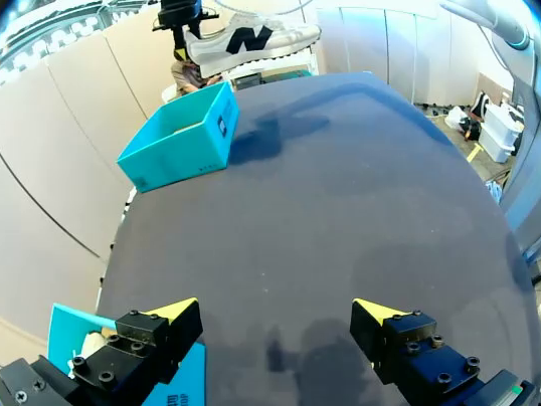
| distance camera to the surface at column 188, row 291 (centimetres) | 33.2 |
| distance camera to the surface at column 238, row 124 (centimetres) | 69.6 |
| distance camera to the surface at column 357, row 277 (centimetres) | 28.3 |
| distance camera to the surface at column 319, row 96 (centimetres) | 72.0 |
